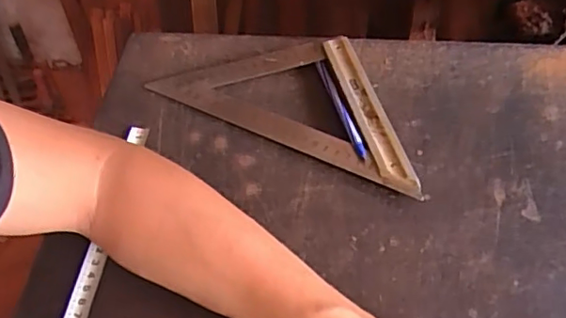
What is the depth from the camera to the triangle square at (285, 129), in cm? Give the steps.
Edges: (145, 84), (424, 198)
True span across the view: about 26.5 cm
Span in the image = sqrt((424 - 145)^2 + (198 - 84)^2) = 301 px
Focal length: about 570 px
Distance = focal length * true span / span in the image = 570 * 26.5 / 301 = 50.2 cm
